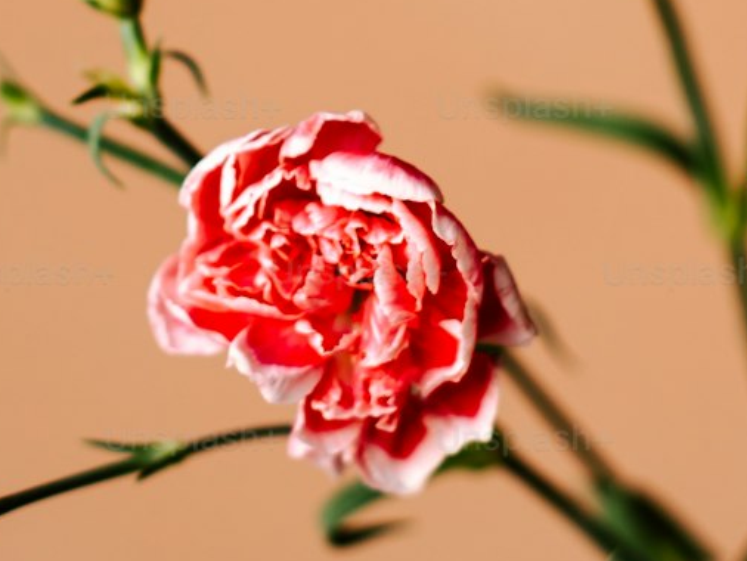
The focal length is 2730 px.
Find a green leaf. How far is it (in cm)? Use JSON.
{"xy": [600, 126], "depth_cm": 40.4}
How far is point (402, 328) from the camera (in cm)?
31.8
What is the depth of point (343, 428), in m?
0.324
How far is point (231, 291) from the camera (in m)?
0.323
